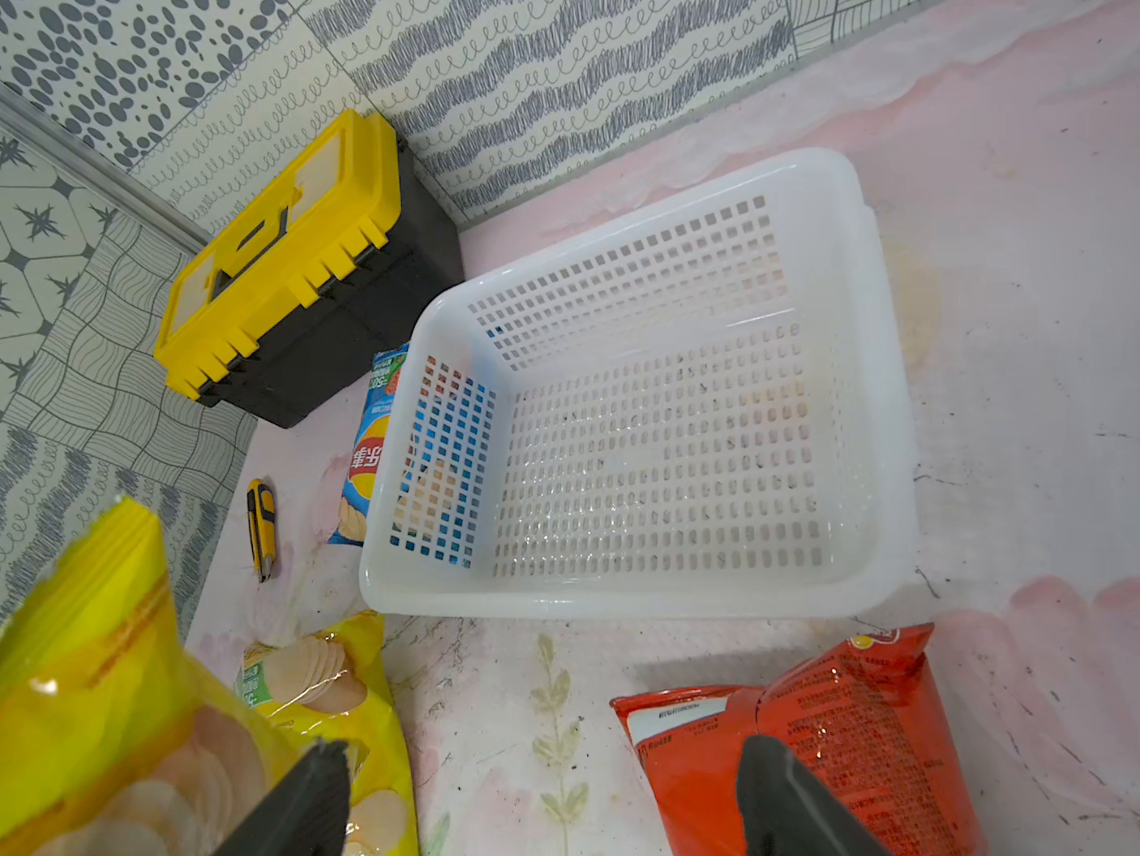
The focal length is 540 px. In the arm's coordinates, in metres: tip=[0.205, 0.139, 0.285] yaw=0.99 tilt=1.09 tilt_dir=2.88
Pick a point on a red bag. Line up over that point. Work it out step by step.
Red bag: pixel (855, 710)
Where the gripper would land: (802, 795)
Offset right in the picture ≈ 0.039 m
Offset up in the picture ≈ 0.029 m
Picture right, in the arm's axes = (cos(yaw), sin(yaw)) = (cos(0.99), sin(0.99)) = (0.549, 0.836)
Picture up, in the arm's axes = (-sin(yaw), cos(yaw)) = (-0.836, 0.549)
Move = offset right · picture right + offset up · picture up = 0.039 · (0.549, 0.836) + 0.029 · (-0.836, 0.549) = (-0.003, 0.049) m
Goal = tip + move = (0.205, 0.139) + (-0.003, 0.049) = (0.202, 0.188) m
Distance to move = √((-0.003)² + 0.049²) = 0.049 m
Lined up already (within 0.02 m)? 0.049 ≥ 0.02, so no
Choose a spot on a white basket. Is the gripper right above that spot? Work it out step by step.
White basket: pixel (650, 450)
Where the gripper would land: (802, 795)
Offset right in the picture ≈ -0.062 m
Offset up in the picture ≈ 0.221 m
Picture right, in the arm's axes = (cos(yaw), sin(yaw)) = (cos(0.99), sin(0.99)) = (0.549, 0.836)
Picture up, in the arm's axes = (-sin(yaw), cos(yaw)) = (-0.836, 0.549)
Move = offset right · picture right + offset up · picture up = -0.062 · (0.549, 0.836) + 0.221 · (-0.836, 0.549) = (-0.219, 0.069) m
Goal = tip + move = (0.205, 0.139) + (-0.219, 0.069) = (-0.014, 0.208) m
Distance to move = √((-0.219)² + 0.069²) = 0.230 m
Lined up (within 0.02 m)? 0.230 ≥ 0.02, so no
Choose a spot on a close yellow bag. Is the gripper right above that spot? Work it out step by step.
Close yellow bag: pixel (315, 683)
Where the gripper would land: (802, 795)
Offset right in the picture ≈ -0.328 m
Offset up in the picture ≈ 0.069 m
Picture right, in the arm's axes = (cos(yaw), sin(yaw)) = (cos(0.99), sin(0.99)) = (0.549, 0.836)
Picture up, in the arm's axes = (-sin(yaw), cos(yaw)) = (-0.836, 0.549)
Move = offset right · picture right + offset up · picture up = -0.328 · (0.549, 0.836) + 0.069 · (-0.836, 0.549) = (-0.238, -0.236) m
Goal = tip + move = (0.205, 0.139) + (-0.238, -0.236) = (-0.033, -0.097) m
Distance to move = √((-0.238)² + (-0.236)²) = 0.335 m
Lined up (within 0.02 m)? 0.335 ≥ 0.02, so no
